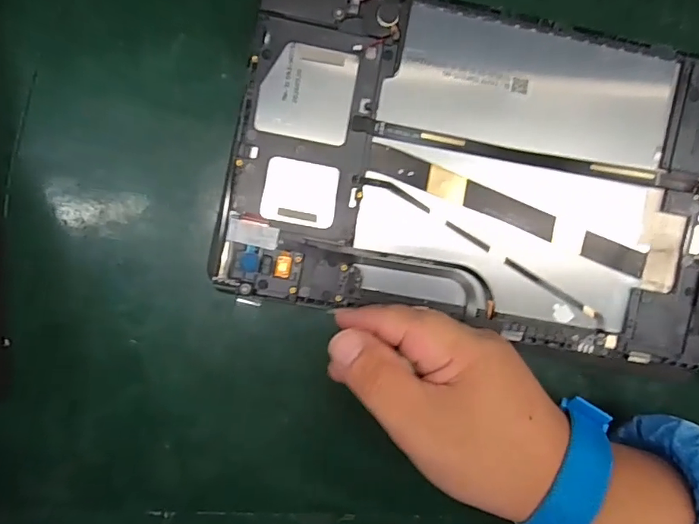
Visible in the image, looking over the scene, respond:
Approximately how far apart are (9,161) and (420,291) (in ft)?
0.681

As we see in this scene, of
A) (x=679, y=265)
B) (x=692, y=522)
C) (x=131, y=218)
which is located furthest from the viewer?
(x=131, y=218)

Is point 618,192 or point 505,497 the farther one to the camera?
point 618,192

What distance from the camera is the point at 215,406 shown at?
0.263 m

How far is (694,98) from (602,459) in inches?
6.76

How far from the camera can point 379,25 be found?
0.714 ft

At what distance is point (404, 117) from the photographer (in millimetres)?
221

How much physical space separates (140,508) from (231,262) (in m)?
0.144

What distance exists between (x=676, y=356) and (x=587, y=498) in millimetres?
98

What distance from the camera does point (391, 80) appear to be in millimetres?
220

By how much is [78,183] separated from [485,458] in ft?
0.749

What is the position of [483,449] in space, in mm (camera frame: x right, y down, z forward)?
(51, 71, 177)

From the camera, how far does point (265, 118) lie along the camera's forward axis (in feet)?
0.737

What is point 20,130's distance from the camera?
9.97 inches

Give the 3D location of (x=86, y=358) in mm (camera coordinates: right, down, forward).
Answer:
(-133, 50, 263)

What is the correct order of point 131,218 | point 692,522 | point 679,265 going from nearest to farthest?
point 692,522
point 679,265
point 131,218

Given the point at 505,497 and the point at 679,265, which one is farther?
the point at 679,265

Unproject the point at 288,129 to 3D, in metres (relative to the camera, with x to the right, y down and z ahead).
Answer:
(-0.027, -0.060, 0.225)

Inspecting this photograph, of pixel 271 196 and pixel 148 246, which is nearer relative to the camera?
pixel 271 196

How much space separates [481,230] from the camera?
0.732 feet

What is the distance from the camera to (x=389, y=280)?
22.9 centimetres

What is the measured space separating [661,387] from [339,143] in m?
0.214

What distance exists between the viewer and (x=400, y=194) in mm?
225
